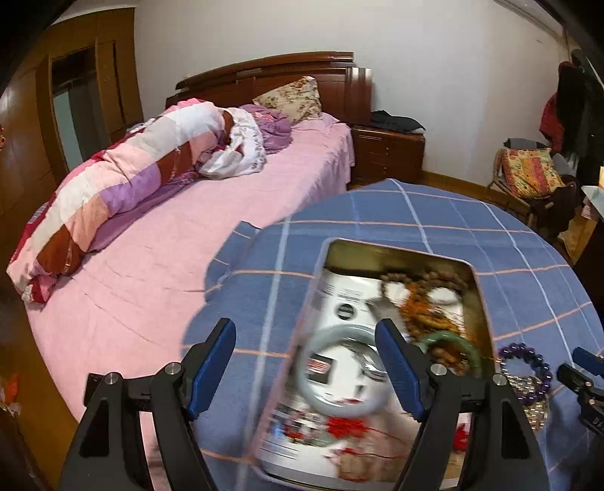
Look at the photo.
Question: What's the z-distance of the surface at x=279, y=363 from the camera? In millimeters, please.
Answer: About 165 mm

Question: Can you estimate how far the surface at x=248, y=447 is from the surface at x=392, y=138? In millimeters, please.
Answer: About 1686 mm

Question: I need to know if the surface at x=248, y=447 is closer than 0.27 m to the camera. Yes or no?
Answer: Yes

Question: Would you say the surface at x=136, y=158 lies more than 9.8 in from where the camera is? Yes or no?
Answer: Yes

